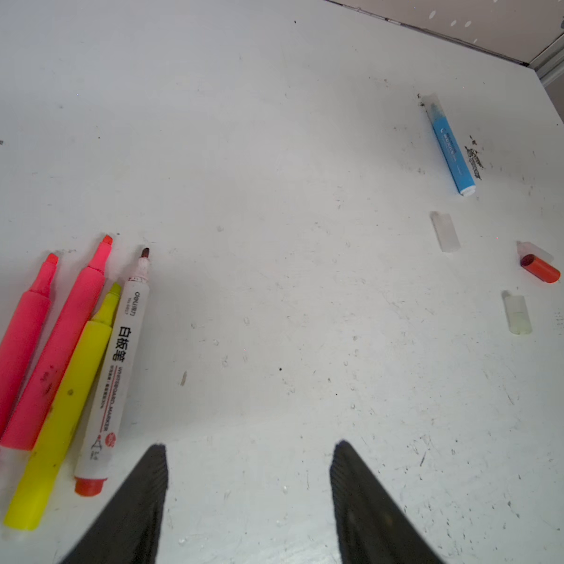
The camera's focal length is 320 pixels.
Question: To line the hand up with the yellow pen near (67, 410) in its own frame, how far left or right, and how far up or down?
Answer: 0.092 m left; 0.044 m down

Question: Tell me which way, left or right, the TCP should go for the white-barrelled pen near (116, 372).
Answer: left

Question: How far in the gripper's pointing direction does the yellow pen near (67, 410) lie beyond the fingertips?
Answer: about 0.057 m

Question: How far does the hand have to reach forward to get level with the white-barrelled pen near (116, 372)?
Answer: about 0.075 m

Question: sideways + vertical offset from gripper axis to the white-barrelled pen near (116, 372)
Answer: 0.071 m left; 0.036 m down

